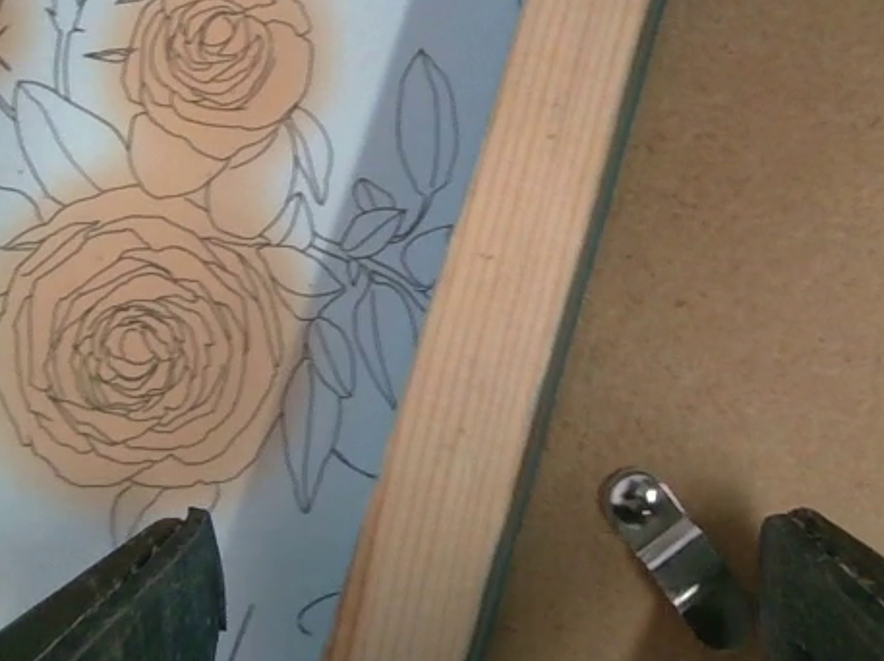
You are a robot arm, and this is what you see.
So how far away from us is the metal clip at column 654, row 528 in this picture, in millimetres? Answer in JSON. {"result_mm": 98}
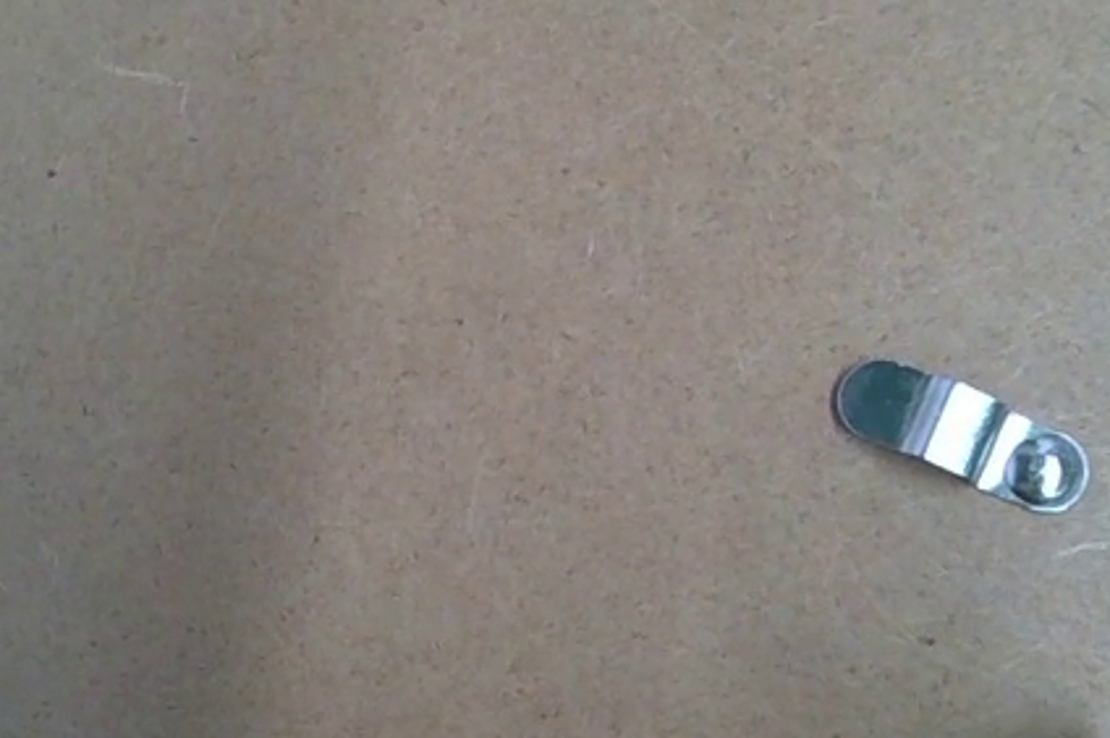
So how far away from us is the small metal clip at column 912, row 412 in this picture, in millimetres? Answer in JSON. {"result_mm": 113}
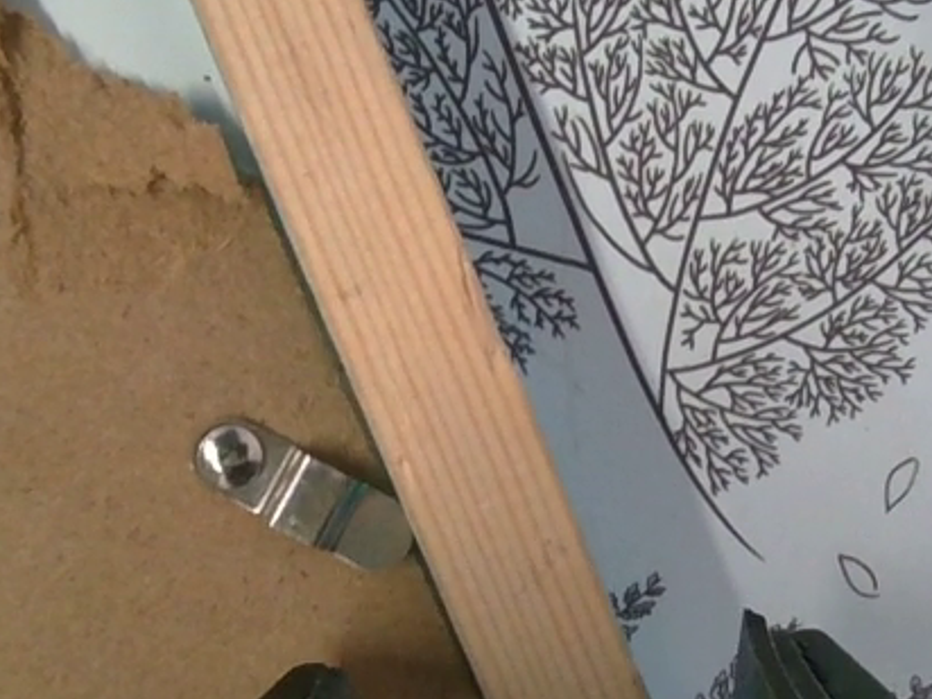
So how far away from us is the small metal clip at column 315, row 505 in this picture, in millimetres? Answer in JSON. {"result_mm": 99}
